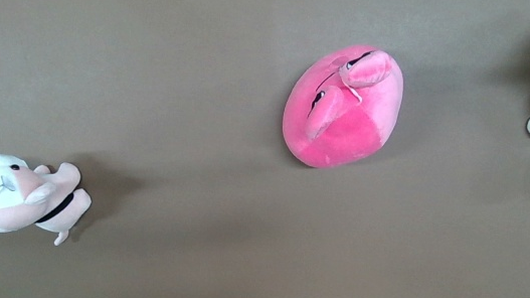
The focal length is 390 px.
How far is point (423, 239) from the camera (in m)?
0.67
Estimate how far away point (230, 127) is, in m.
0.65
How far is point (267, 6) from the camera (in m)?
0.60
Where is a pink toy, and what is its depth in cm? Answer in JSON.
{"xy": [343, 107], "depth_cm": 47.4}
